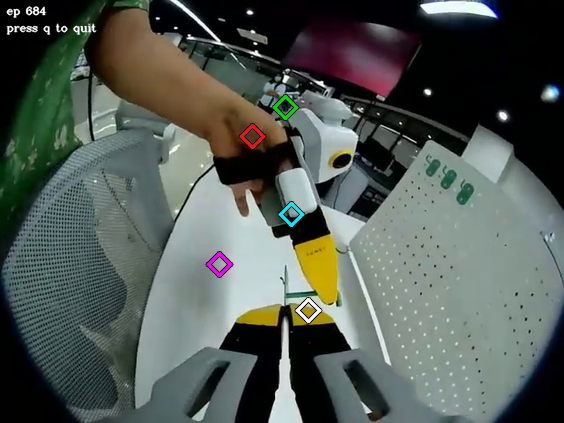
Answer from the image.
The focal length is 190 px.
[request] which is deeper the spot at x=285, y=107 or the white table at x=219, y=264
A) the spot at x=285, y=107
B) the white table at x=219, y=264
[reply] A
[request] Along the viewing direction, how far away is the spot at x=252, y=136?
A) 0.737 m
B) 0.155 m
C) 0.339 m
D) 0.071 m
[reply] B
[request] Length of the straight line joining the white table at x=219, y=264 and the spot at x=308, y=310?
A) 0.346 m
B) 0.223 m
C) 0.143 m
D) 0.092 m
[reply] B
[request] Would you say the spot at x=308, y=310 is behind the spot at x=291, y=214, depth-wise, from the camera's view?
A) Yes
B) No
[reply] B
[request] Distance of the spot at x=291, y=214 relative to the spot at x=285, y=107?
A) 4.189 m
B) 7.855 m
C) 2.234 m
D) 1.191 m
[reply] A
